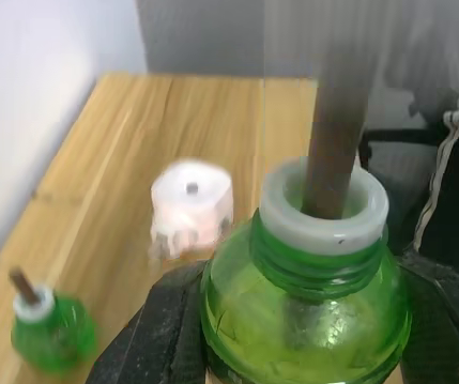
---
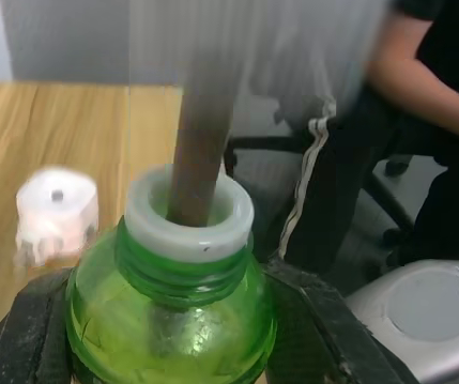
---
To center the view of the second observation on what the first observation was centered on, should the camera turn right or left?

Left

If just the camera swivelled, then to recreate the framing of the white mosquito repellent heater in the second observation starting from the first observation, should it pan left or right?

Right

